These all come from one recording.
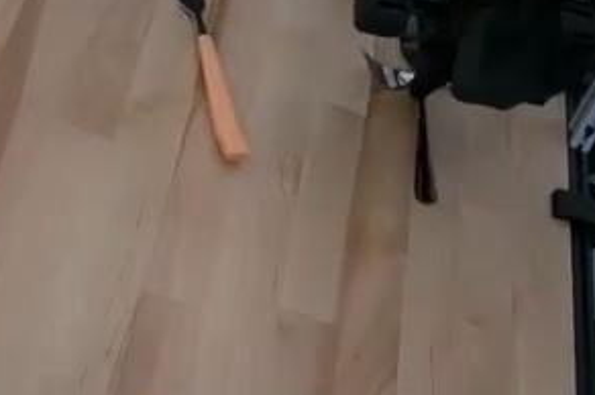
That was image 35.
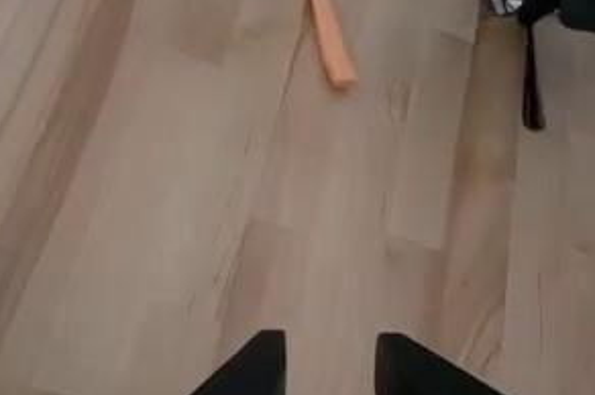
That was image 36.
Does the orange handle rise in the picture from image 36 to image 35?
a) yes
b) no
b
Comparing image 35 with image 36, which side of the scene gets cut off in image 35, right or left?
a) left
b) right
a
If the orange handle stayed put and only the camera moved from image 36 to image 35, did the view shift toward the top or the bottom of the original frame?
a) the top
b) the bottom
a
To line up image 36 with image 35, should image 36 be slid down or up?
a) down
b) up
a
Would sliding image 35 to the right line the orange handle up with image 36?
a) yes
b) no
a
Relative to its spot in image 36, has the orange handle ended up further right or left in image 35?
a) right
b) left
b
